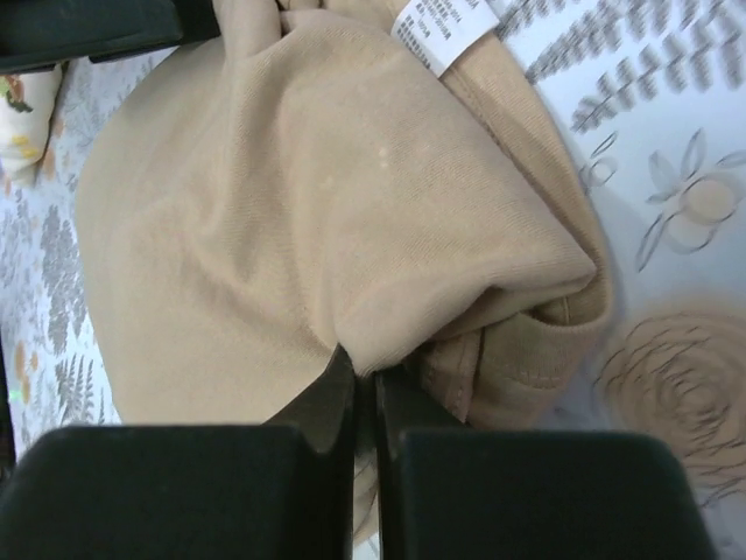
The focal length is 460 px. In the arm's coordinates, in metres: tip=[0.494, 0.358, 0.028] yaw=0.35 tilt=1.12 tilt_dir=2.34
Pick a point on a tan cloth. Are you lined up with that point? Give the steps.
Tan cloth: pixel (291, 197)
Spot straight below the gripper: (386, 343)
Offset right in the picture ≈ -0.020 m
Offset up in the picture ≈ 0.049 m
Picture right, in the arm's axes = (cos(yaw), sin(yaw)) = (cos(0.35), sin(0.35)) = (0.939, 0.343)
Picture up, in the arm's axes = (-sin(yaw), cos(yaw)) = (-0.343, 0.939)
Move = offset right * picture right + offset up * picture up = -0.020 * (0.939, 0.343) + 0.049 * (-0.343, 0.939) = (-0.036, 0.039) m
Goal = tip + move = (0.494, 0.358) + (-0.036, 0.039) = (0.458, 0.397) m
Length of the move = sqrt((-0.036)^2 + 0.039^2) = 0.053 m
Lined up (within 0.02 m)? 0.053 >= 0.02, so no
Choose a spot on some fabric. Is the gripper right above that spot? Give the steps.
Fabric: pixel (27, 104)
Spot straight below the gripper: (386, 343)
Offset right in the picture ≈ -0.380 m
Offset up in the picture ≈ 0.199 m
Picture right, in the arm's axes = (cos(yaw), sin(yaw)) = (cos(0.35), sin(0.35)) = (0.939, 0.343)
Picture up, in the arm's axes = (-sin(yaw), cos(yaw)) = (-0.343, 0.939)
Move = offset right * picture right + offset up * picture up = -0.380 * (0.939, 0.343) + 0.199 * (-0.343, 0.939) = (-0.425, 0.057) m
Goal = tip + move = (0.494, 0.358) + (-0.425, 0.057) = (0.069, 0.415) m
Length of the move = sqrt((-0.425)^2 + 0.057^2) = 0.429 m
Lined up (within 0.02 m)? 0.429 >= 0.02, so no
